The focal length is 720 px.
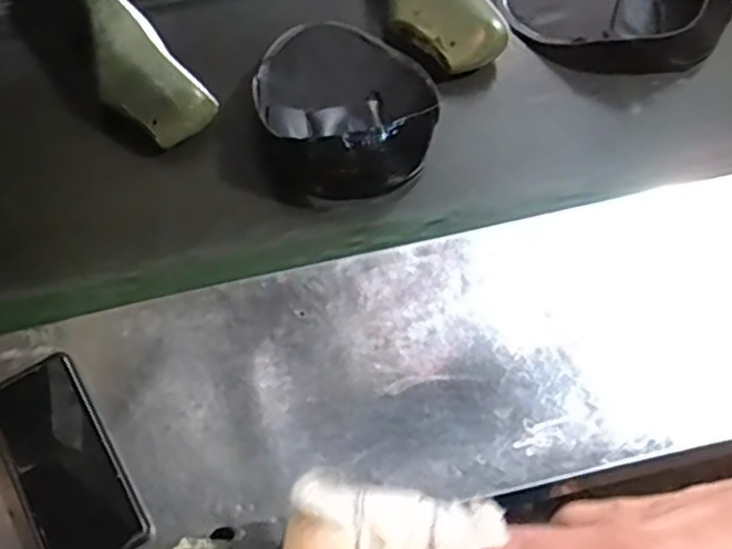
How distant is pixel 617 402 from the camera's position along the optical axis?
0.65m

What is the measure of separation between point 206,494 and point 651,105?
62.3cm

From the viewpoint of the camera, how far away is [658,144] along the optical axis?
832mm

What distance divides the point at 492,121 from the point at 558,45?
12.7 centimetres

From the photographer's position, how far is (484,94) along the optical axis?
2.630ft

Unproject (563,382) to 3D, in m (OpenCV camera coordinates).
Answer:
(0.164, 0.091, 0.657)

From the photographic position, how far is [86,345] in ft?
1.93

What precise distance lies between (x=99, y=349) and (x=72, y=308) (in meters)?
0.07

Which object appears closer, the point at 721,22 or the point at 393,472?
the point at 393,472

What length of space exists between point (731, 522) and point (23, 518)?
1.607 feet

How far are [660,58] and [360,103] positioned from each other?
0.33m

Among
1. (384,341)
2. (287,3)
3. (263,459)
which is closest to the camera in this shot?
(263,459)

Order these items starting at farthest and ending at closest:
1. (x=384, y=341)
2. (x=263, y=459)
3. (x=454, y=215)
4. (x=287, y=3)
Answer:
1. (x=287, y=3)
2. (x=454, y=215)
3. (x=384, y=341)
4. (x=263, y=459)

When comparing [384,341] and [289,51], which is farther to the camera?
[289,51]

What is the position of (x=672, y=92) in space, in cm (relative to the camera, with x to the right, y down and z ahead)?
(33.0, -20.2, 83.5)

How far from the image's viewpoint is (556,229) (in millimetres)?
707

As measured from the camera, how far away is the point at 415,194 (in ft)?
2.41

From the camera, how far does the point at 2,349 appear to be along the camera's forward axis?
590 millimetres

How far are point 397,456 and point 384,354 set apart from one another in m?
0.09

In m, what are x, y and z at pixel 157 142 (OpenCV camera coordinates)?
(-0.215, -0.136, 0.714)

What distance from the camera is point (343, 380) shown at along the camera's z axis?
63.3 cm

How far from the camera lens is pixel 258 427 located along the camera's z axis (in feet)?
1.98

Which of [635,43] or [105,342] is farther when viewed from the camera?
[635,43]
